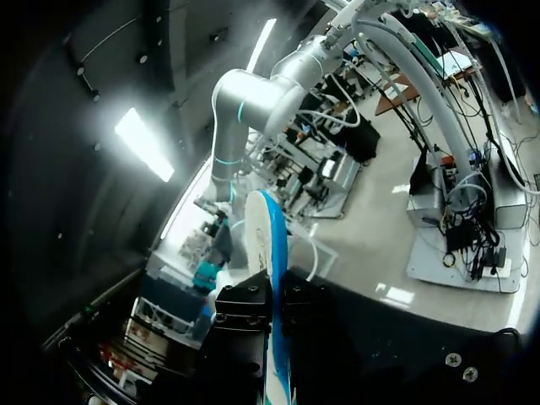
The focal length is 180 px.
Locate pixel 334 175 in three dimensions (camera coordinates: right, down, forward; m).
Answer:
(0.647, -0.339, 1.844)

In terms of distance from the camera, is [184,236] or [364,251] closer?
[364,251]

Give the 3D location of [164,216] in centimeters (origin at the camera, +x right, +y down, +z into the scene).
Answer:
(-332.1, 27.9, 466.7)

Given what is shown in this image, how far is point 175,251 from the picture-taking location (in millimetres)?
4611

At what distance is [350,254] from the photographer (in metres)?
1.447

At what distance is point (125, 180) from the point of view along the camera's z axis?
2527 mm

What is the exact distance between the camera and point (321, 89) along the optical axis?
3228 millimetres

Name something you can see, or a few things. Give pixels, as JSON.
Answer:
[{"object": "insole", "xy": [267, 240]}]

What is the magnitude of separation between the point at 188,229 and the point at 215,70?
167.41 inches

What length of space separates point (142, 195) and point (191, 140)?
190.3 centimetres

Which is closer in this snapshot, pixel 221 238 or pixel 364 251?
pixel 364 251

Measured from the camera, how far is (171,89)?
208.8cm

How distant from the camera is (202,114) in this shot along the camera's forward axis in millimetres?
3675

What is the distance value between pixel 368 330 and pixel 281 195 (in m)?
3.472

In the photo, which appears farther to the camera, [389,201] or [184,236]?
[184,236]

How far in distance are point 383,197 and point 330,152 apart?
0.964 meters

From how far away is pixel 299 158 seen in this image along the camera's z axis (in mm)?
2139

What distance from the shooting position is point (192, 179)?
498.7 cm
